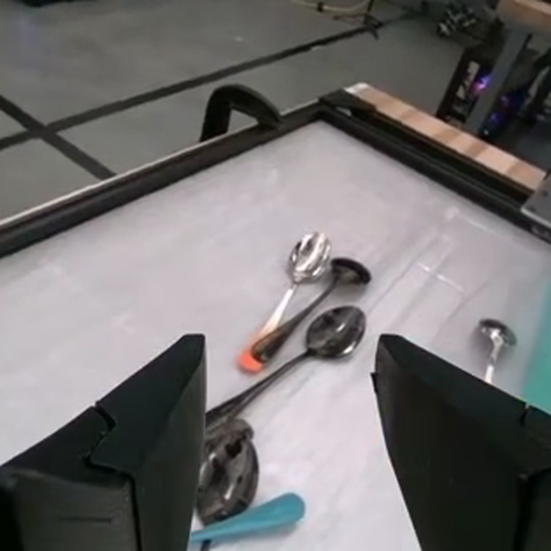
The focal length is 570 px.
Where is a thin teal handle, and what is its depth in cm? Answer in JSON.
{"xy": [278, 513], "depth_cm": 32.8}
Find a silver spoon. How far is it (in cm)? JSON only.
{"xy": [336, 329], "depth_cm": 44.9}
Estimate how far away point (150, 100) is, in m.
2.53
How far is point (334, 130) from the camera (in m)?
0.74
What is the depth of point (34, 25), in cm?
290.5
